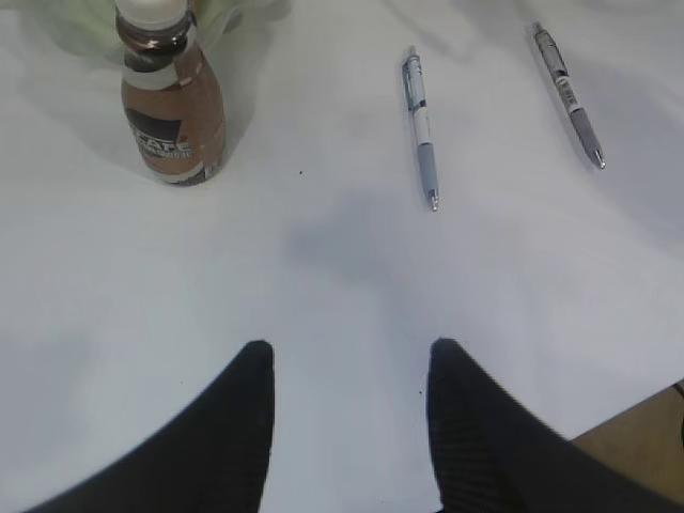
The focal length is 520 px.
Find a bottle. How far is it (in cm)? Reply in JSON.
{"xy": [172, 96], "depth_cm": 28.4}
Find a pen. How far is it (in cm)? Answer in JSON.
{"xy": [549, 50], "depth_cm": 47.3}
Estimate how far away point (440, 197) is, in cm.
40.9
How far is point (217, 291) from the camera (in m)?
0.355
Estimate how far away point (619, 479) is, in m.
0.069
